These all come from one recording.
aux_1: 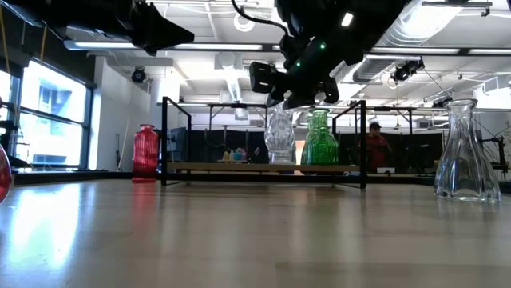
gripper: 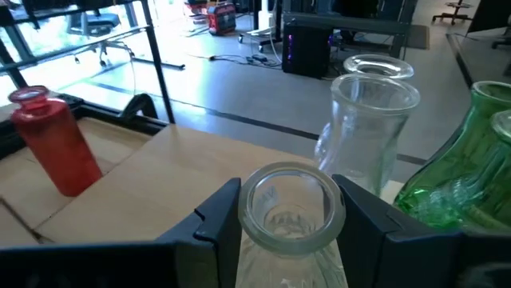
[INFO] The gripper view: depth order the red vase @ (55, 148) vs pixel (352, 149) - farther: the red vase @ (55, 148)
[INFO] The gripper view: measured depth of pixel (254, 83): 270 centimetres
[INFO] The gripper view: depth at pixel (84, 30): 287 centimetres
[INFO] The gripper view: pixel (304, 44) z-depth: 274 centimetres
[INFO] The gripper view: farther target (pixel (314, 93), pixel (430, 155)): pixel (314, 93)
